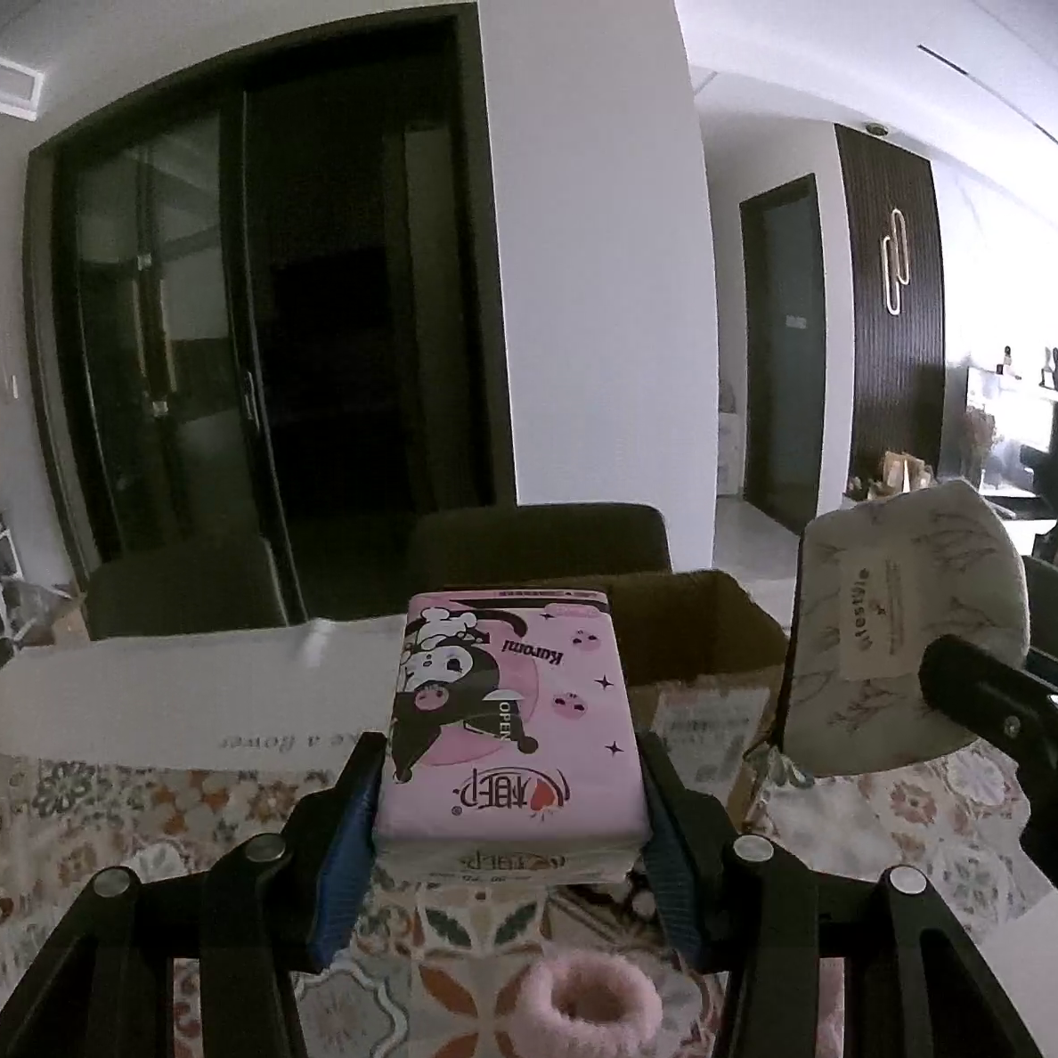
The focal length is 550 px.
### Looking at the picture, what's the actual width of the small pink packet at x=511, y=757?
0.049 m

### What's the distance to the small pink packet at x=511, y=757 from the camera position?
0.103 m

